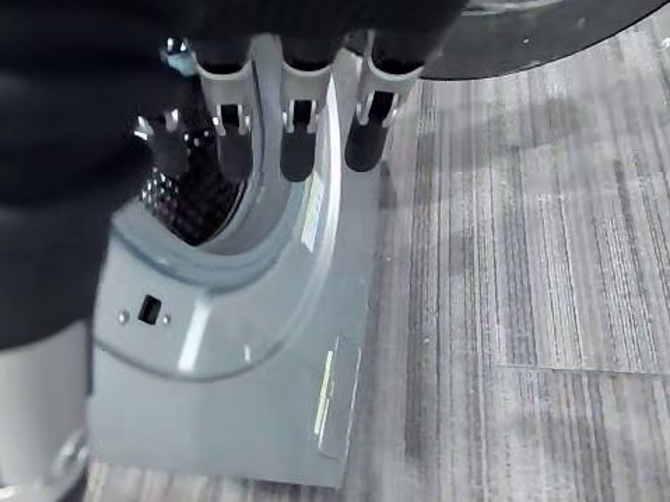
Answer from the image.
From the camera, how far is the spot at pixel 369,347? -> About 24.4in
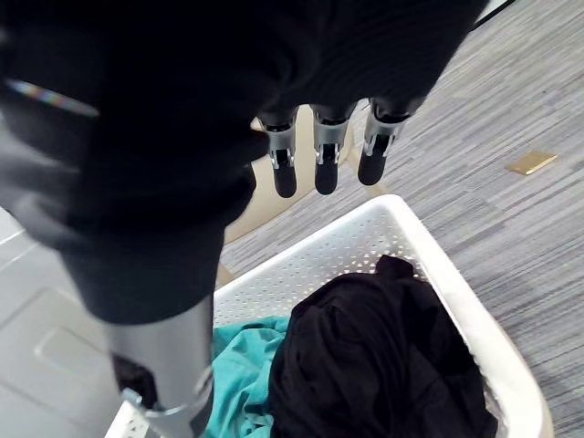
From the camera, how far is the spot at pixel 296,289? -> About 14.9in
